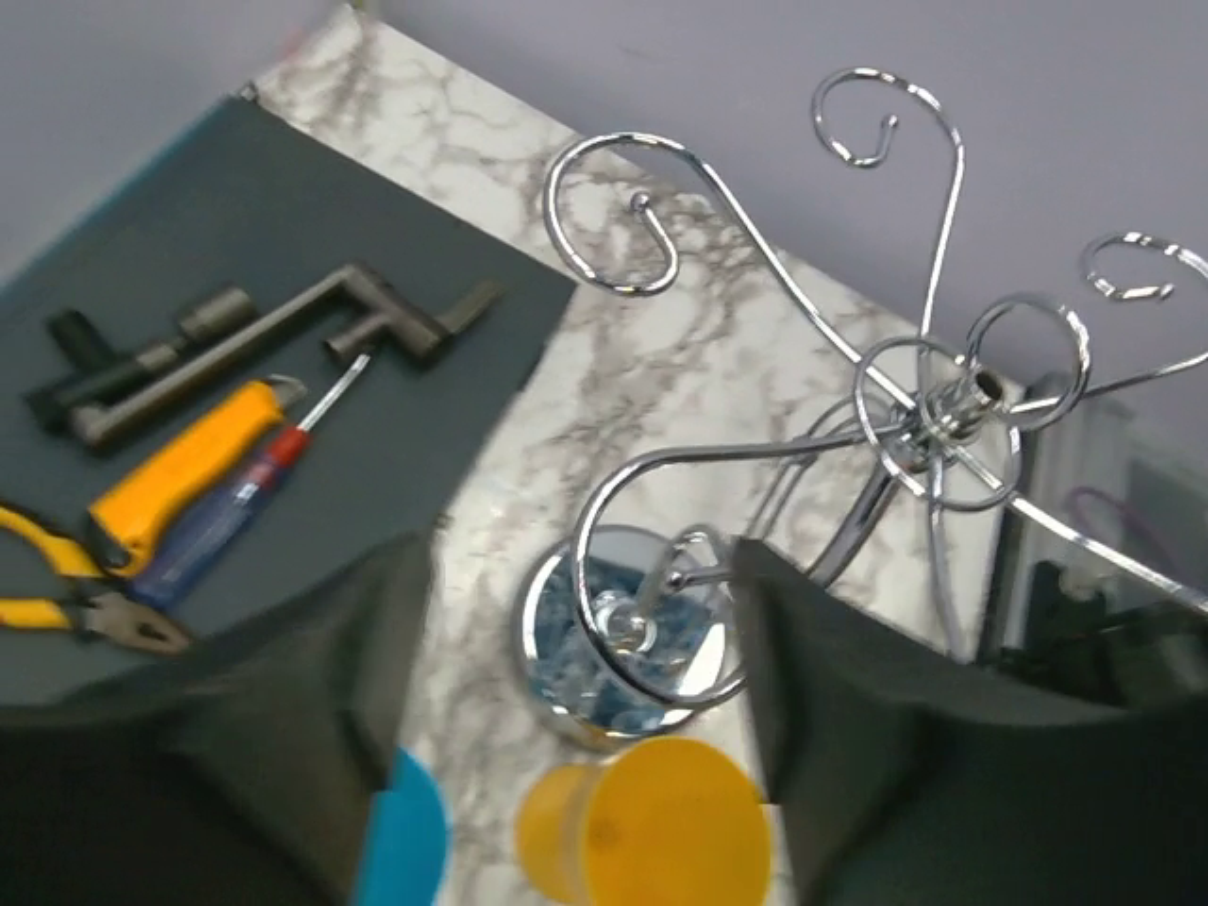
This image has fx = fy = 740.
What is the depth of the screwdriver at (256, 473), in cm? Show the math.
Actual size ≈ 18.6 cm
Opposite edges: (142, 600), (367, 353)
Size in pixels = √((367 - 142)² + (600 - 353)²) = 334 px
Distance from the camera = focal length × actual size / size in pixels = 740 × 18.6 / 334 = 41.2 cm
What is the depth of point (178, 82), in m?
0.521
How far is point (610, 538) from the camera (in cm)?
51.6
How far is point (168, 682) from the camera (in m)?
0.077
